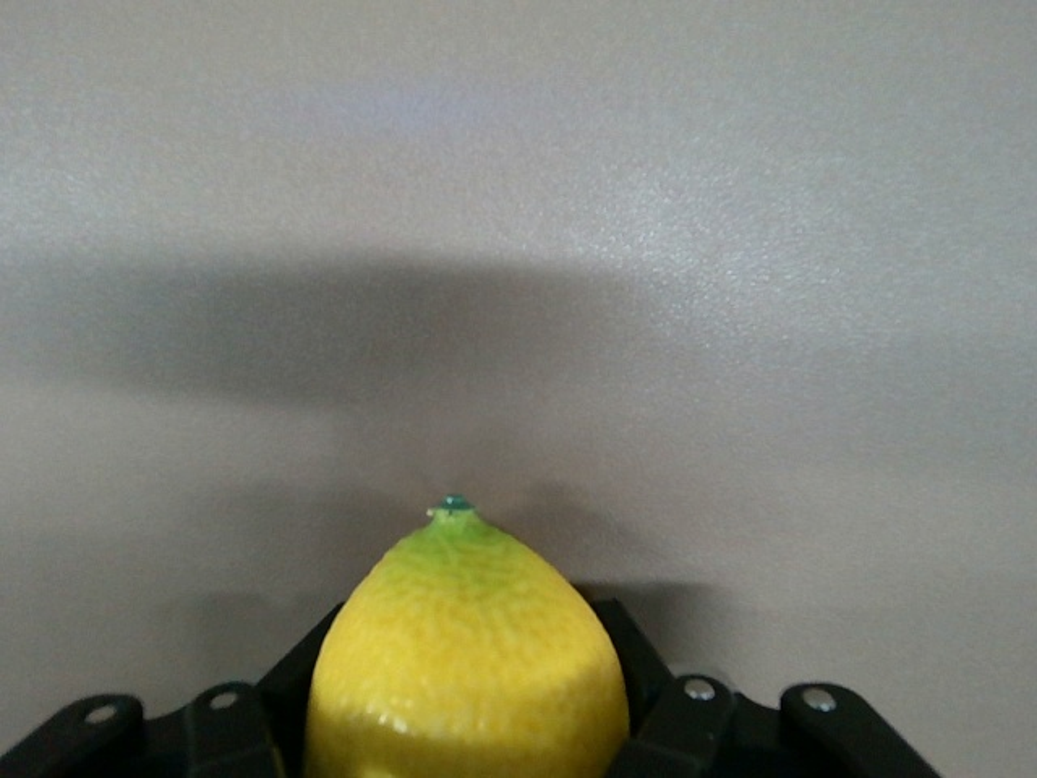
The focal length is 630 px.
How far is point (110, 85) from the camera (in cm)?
13.4
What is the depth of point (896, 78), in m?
0.131
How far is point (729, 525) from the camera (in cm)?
14.7
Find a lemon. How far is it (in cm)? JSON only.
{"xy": [465, 665], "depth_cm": 9.6}
